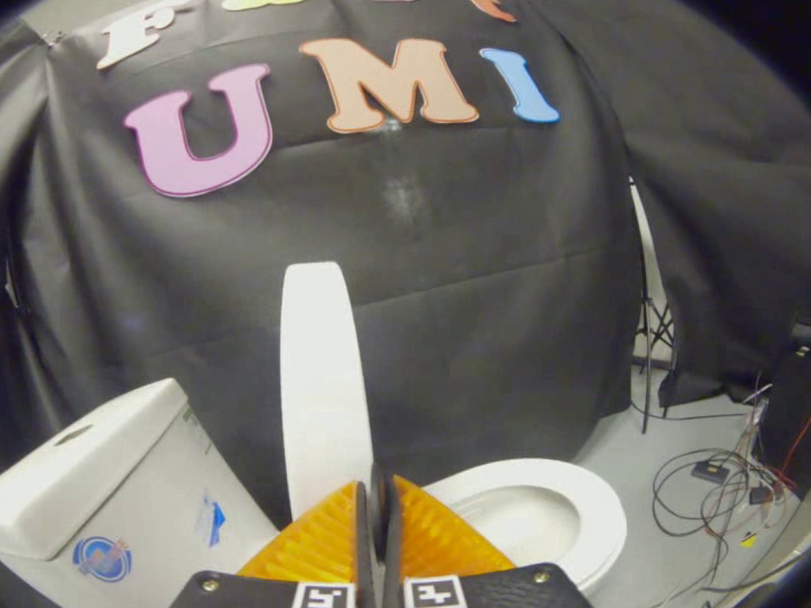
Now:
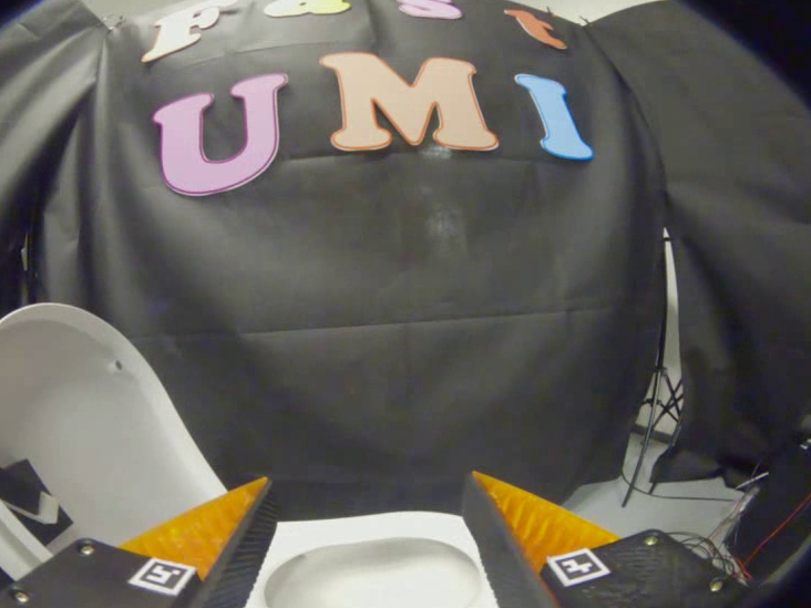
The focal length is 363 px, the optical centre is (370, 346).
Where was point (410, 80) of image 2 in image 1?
[389, 61]
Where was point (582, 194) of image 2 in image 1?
[557, 153]
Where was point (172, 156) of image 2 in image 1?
[155, 160]
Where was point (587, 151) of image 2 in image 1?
[554, 113]
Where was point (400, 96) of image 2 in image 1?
[383, 78]
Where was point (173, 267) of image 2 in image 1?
[183, 271]
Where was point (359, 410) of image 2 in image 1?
[401, 380]
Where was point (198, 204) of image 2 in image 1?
[195, 204]
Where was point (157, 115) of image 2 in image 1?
[129, 120]
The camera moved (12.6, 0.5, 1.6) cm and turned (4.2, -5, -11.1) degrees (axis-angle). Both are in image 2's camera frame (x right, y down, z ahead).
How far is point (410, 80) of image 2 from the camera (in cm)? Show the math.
Same point in image 1: (389, 61)
Lens distortion: too large to triangulate
Estimated depth ~ 58.5 cm
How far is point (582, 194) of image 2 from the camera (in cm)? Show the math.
Same point in image 1: (557, 153)
Lens distortion: too large to triangulate
Estimated depth ~ 67.6 cm
